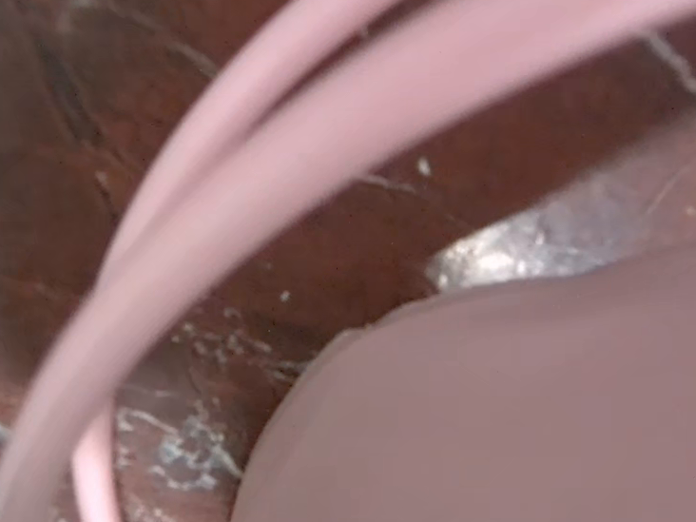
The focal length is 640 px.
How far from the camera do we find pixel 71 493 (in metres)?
0.10

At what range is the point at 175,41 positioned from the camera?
6.5cm

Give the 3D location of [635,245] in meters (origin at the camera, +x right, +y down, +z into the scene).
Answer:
(0.037, -0.002, 0.092)

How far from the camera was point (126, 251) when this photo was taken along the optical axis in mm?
77

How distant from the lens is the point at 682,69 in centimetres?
7.9

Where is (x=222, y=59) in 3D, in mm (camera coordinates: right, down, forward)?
(-14, -21, 67)

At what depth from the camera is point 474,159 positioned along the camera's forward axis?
8.0 centimetres

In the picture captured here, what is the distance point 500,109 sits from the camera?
7.7cm

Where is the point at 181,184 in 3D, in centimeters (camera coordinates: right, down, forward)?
(-2.0, -0.9, 7.3)

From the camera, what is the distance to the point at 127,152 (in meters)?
0.07

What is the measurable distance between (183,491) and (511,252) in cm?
6.1

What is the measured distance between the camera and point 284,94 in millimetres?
70

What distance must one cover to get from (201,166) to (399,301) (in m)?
0.03

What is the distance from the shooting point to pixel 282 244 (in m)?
0.08
